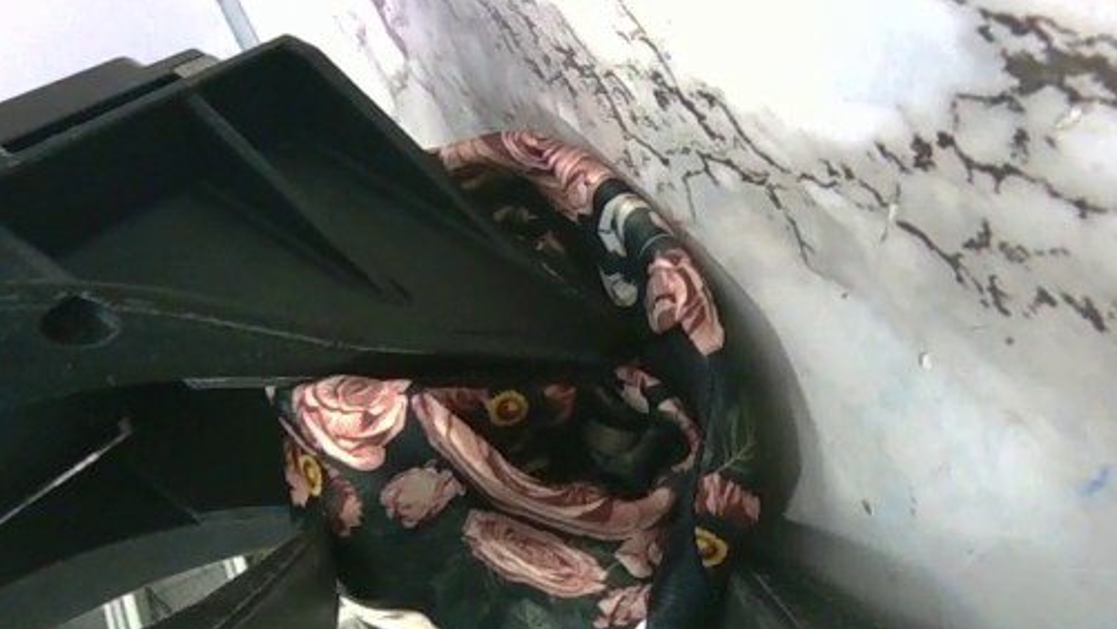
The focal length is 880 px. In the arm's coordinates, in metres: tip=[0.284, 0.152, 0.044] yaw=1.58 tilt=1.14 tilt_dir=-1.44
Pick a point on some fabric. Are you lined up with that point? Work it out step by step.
Fabric: pixel (513, 520)
Spot straight below the gripper: (516, 546)
Error right in the picture: about 0.008 m
Error up in the picture: about 0.025 m
Picture right, in the arm's axes = (cos(yaw), sin(yaw)) = (cos(1.58), sin(1.58)) = (-0.009, 1.000)
Picture up, in the arm's axes = (-sin(yaw), cos(yaw)) = (-1.000, -0.009)
Move = error right * picture right + error up * picture up = 0.008 * (-0.009, 1.000) + 0.025 * (-1.000, -0.009) = (-0.025, 0.008) m
Target = tip + move = (0.284, 0.152) + (-0.025, 0.008) = (0.259, 0.160) m
Distance to move = sqrt((-0.025)^2 + 0.008^2) = 0.026 m
Lined up (within 0.02 m)? 0.026 >= 0.02, so no
